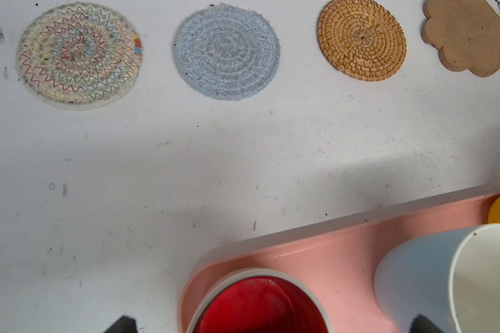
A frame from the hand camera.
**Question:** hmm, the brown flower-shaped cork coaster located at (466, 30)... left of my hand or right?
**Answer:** Right

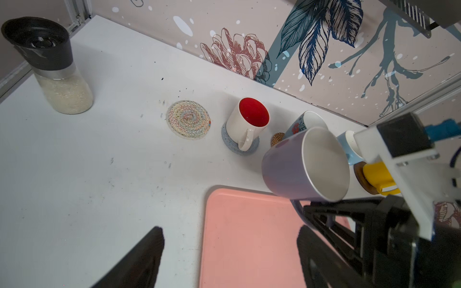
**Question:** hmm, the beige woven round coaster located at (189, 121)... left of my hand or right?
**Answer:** Left

